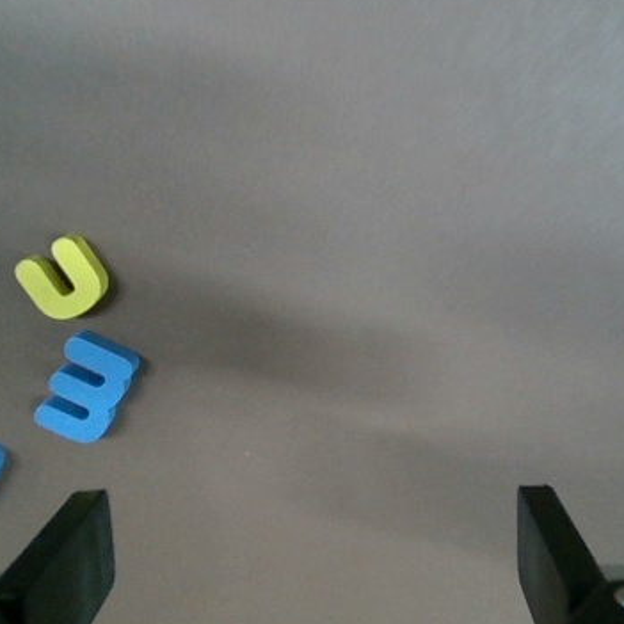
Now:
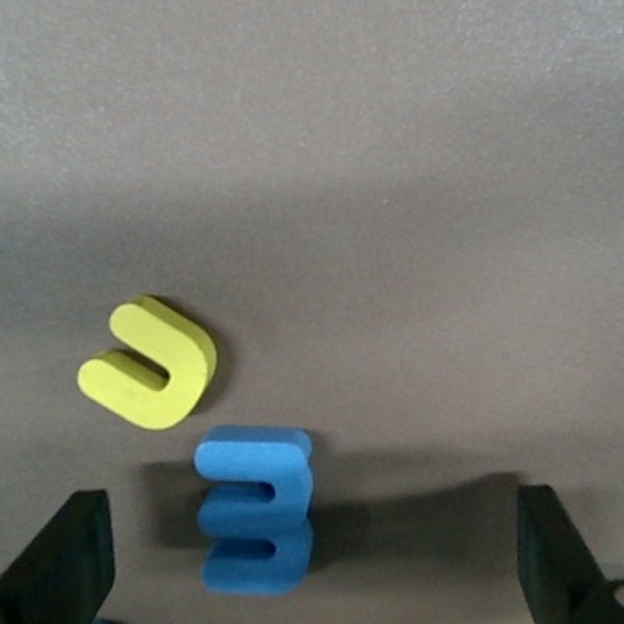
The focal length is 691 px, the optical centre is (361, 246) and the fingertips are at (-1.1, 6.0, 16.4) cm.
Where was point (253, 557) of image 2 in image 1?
[73, 414]
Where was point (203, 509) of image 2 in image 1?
[55, 374]
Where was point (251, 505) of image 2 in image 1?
[85, 384]
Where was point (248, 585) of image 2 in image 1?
[61, 429]
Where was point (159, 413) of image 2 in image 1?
[56, 308]
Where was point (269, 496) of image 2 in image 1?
[99, 384]
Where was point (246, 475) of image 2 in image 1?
[91, 366]
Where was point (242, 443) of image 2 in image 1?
[98, 347]
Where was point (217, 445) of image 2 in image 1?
[82, 342]
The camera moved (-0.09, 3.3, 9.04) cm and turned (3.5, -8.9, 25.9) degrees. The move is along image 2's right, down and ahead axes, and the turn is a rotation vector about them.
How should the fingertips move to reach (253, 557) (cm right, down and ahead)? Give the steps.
Match in image 1: (73, 414)
Lens distortion: small
With the camera's turn undone = (73, 414) rotated by (-3.5, 8.9, -25.9) degrees = (292, 534)
Parallax in x = 292 − 253 = 39 px
Pixels from centre = 292 − 361 = -69 px
Depth = (focal length × move right − pixels from centre × move ahead) ÷ parallax = (691 × (-0.09) − (-69) × 9.04) ÷ 39 = (-62.19 − (-623.76)) ÷ 39 = 561.57 ÷ 39 = 14.4 cm
Right of the camera = (x − centre x) × depth ÷ focal length = (253 − 361) × 14.4 ÷ 691 = -2.3 cm
Down from the camera = (y − centre y) × depth ÷ focal length = (557 − 246) × 14.4 ÷ 691 = 6.5 cm
From the fingertips = (right, down, depth) − fingertips = (-2.3, 6.5, 14.4) − (-1.1, 6.0, 16.4) = (-1.2, 0.5, -2.0) cm
Would closing now pinch that exact spot? yes
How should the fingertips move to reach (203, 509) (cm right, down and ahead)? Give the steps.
Match in image 1: (55, 374)
Lens distortion: small
With the camera's turn undone = (55, 374) rotated by (-3.5, 8.9, -25.9) degrees = (260, 505)
Parallax in x = 260 − 203 = 57 px
Pixels from centre = 260 − 361 = -101 px
Depth = (focal length × move right − pixels from centre × move ahead) ÷ parallax = (691 × (-0.09) − (-101) × 9.04) ÷ 57 = (-62.19 − (-913.04)) ÷ 57 = 850.85 ÷ 57 = 14.9 cm
Right of the camera = (x − centre x) × depth ÷ focal length = (203 − 361) × 14.9 ÷ 691 = -3.4 cm
Down from the camera = (y − centre y) × depth ÷ focal length = (509 − 246) × 14.9 ÷ 691 = 5.7 cm
From the fingertips = (right, down, depth) − fingertips = (-3.4, 5.7, 14.9) − (-1.1, 6.0, 16.4) = (-2.3, -0.3, -1.5) cm
Would closing now pinch that exact spot? maybe
